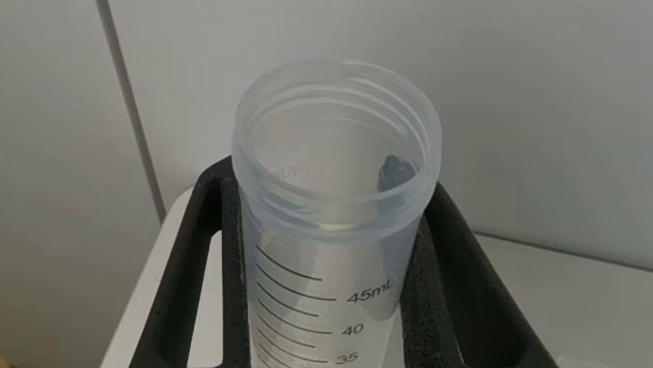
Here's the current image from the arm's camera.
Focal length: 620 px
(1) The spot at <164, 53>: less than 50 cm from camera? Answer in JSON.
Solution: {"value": true}
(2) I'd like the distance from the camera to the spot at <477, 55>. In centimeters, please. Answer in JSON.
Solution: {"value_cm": 27.0}
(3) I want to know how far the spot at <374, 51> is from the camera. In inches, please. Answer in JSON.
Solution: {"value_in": 11.0}
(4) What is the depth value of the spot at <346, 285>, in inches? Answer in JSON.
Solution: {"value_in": 4.2}
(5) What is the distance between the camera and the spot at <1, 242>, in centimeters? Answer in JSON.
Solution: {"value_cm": 57.2}
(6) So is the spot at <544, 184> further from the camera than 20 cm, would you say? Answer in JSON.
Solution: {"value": true}
